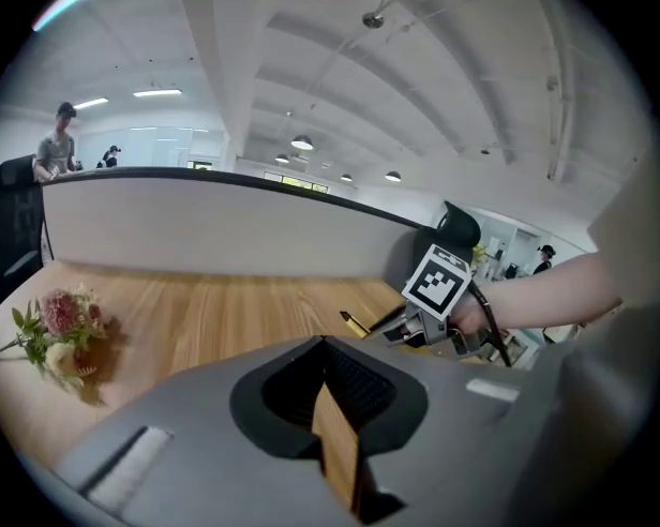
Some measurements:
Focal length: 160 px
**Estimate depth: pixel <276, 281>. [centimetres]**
45.8

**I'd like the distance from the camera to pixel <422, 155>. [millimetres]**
4633

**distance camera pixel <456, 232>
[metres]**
0.636

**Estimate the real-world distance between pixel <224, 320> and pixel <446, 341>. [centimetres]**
38.5

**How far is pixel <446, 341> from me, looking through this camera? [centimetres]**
19.2

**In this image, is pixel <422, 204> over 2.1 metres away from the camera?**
Yes.

